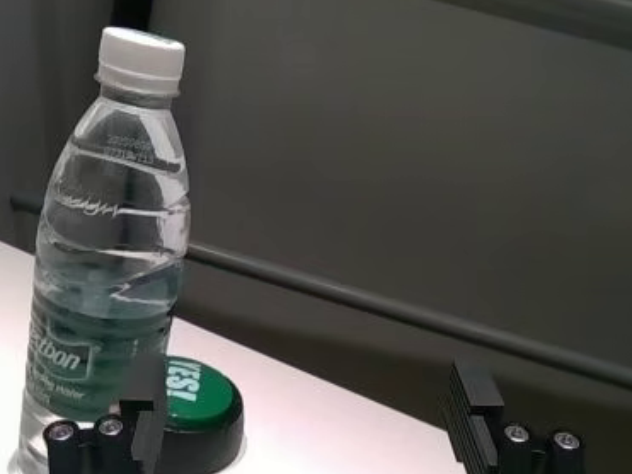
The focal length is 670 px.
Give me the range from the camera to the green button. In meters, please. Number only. 0.368
